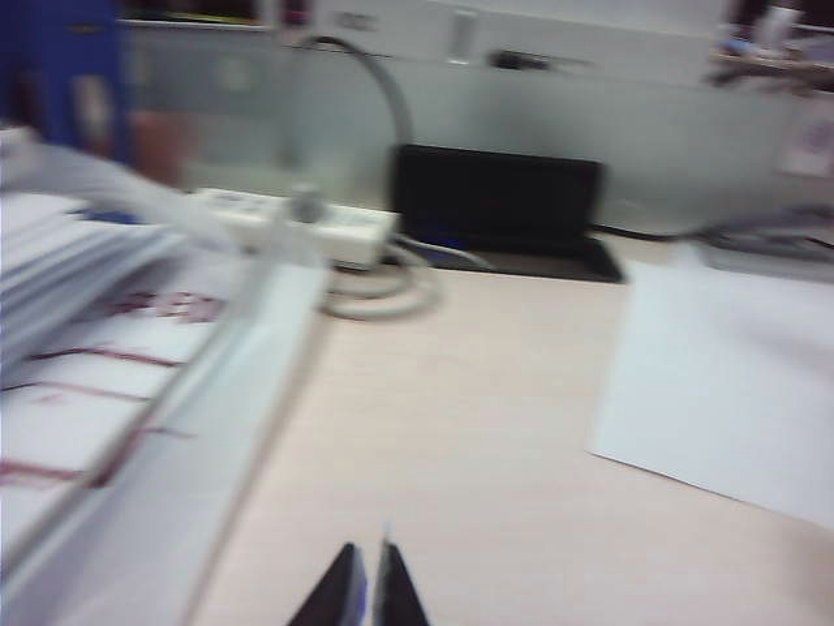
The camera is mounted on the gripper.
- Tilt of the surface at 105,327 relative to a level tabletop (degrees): 3
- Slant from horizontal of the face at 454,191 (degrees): 87
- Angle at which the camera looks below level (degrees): 29
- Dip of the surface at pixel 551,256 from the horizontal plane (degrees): 1
